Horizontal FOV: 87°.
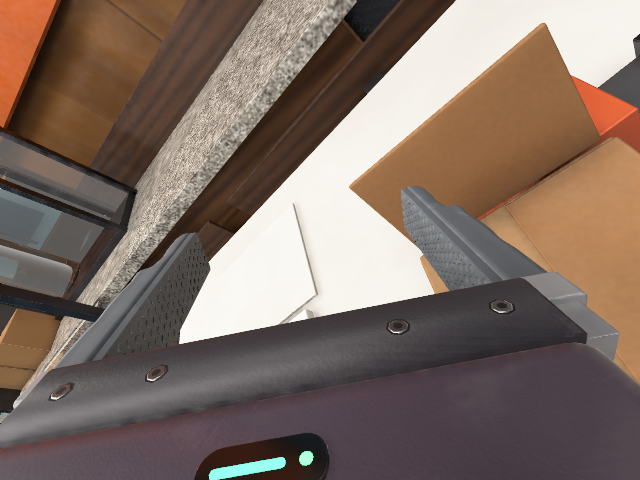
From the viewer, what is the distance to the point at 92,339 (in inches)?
4.16

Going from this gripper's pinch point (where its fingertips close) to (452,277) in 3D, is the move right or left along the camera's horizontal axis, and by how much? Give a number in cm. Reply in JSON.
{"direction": "right", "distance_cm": 5.8}

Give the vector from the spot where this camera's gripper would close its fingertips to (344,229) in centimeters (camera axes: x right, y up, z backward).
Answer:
(5.3, 1.3, -40.7)

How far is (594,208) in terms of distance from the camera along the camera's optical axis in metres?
0.219

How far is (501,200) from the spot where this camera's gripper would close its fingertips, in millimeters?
174

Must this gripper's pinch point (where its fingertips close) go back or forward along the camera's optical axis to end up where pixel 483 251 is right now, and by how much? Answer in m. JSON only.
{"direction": "back", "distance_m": 0.080}

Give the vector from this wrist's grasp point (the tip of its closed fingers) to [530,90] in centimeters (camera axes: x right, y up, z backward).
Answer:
(14.1, 8.8, -2.5)

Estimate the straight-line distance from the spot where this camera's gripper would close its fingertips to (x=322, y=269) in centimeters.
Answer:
41.1

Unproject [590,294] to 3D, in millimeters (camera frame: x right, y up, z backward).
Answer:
(162, -33, -203)

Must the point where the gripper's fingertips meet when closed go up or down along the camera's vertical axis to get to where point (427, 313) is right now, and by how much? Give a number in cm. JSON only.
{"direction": "down", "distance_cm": 2.0}

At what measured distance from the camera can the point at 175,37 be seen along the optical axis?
127.4cm

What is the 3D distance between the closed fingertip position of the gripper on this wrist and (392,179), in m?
0.099

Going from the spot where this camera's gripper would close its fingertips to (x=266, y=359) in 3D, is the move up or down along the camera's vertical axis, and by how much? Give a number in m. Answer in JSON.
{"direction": "down", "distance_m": 0.029}

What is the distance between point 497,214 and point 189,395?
0.266 m

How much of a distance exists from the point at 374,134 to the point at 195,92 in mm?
1088

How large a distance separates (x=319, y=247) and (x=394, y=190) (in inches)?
14.73

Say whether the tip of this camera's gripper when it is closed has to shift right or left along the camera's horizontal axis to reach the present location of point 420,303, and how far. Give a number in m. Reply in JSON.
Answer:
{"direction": "right", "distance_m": 0.031}

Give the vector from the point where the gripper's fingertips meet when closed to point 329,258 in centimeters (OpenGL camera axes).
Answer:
(2.6, -3.7, -40.5)

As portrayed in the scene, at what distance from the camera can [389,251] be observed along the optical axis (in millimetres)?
501

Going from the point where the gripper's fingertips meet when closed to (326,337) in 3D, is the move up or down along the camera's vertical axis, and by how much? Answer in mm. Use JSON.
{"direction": "down", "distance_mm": 25}
